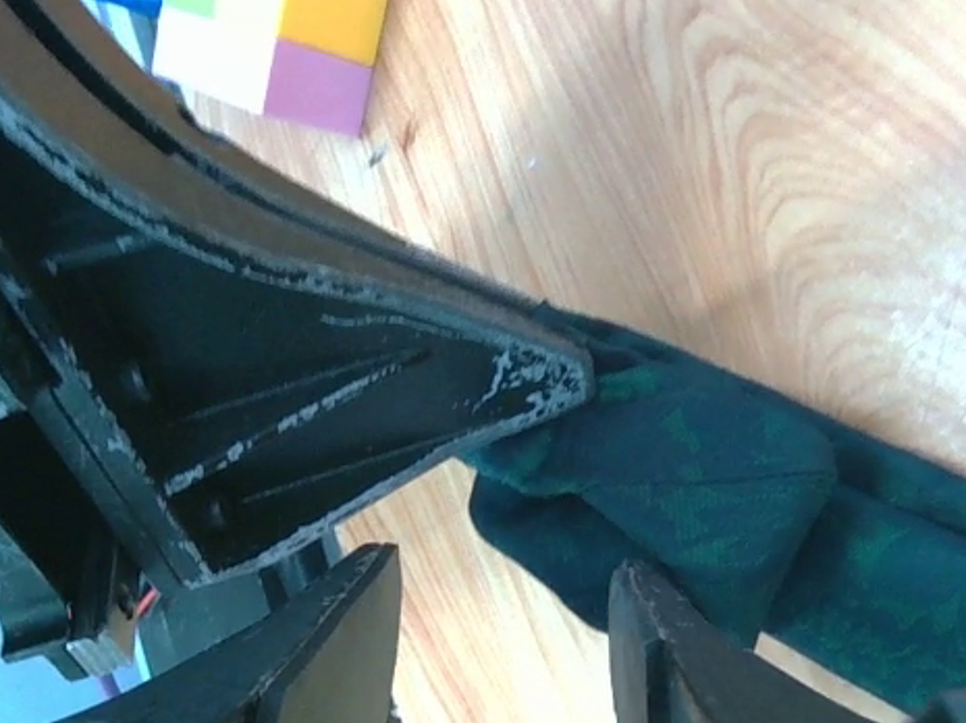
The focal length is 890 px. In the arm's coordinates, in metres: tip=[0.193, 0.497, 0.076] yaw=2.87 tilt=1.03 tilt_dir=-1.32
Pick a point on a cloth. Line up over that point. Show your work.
Cloth: pixel (931, 584)
Going straight down, the gripper lands at: (681, 535)
Error right in the image ≈ 0.055 m
Error up in the image ≈ -0.003 m
Image right, in the arm's axes = (cos(yaw), sin(yaw)) = (cos(2.87), sin(2.87)) = (-0.963, 0.268)
Image up, in the arm's axes = (-sin(yaw), cos(yaw)) = (-0.268, -0.963)
Move = error right × image right + error up × image up = 0.055 × (-0.963, 0.268) + (-0.003) × (-0.268, -0.963) = (-0.052, 0.018) m
Goal = tip + move = (0.193, 0.497) + (-0.052, 0.018) = (0.141, 0.515) m
Distance to move = √((-0.052)² + 0.018²) = 0.055 m
Lined up to begin with (within 0.02 m)? 0.055 ≥ 0.02, so no
